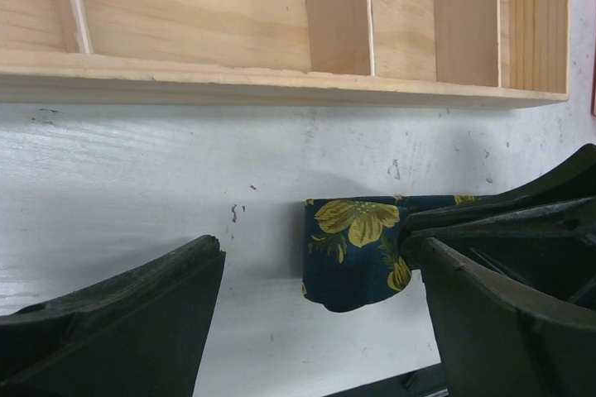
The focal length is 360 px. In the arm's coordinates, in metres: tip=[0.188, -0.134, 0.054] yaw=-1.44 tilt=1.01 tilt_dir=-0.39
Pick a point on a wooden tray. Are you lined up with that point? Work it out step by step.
Wooden tray: pixel (373, 70)
Where the gripper would land if it went straight down: (264, 230)
Gap right in the image ~ 0.027 m
Gap up in the image ~ 0.075 m
Image right, in the arm's axes = (cos(yaw), sin(yaw)) = (cos(-1.44), sin(-1.44)) = (0.130, -0.991)
Image up, in the arm's axes = (-sin(yaw), cos(yaw)) = (0.991, 0.130)
Move = gap right * image right + gap up * image up = 0.027 * (0.130, -0.991) + 0.075 * (0.991, 0.130) = (0.078, -0.017) m
Target = tip + move = (0.188, -0.134) + (0.078, -0.017) = (0.266, -0.151) m
Distance to move = sqrt(0.078**2 + (-0.017)**2) = 0.080 m
Lined up (within 0.02 m)? 0.080 >= 0.02, so no
